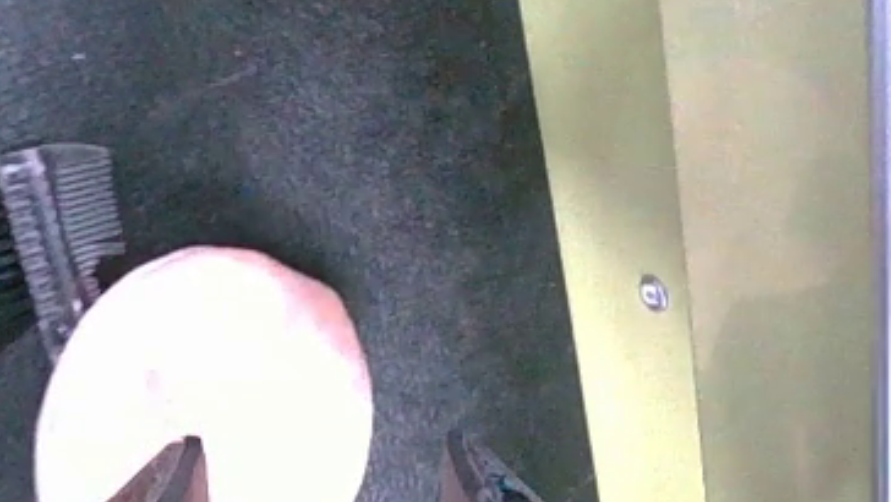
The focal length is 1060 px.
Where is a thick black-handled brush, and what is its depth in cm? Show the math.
Pixel: (33, 228)
Edge pixels: (19, 151), (54, 359)
Size in pixels = √((54 − 19)² + (359 − 151)²) = 211 px
Real size ≈ 3.2 cm
Depth = focal length × real size ÷ size in pixels = 1060 × 3.2 ÷ 211 = 16.1 cm
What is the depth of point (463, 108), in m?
0.18
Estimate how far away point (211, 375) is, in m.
0.16
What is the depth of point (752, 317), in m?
0.11
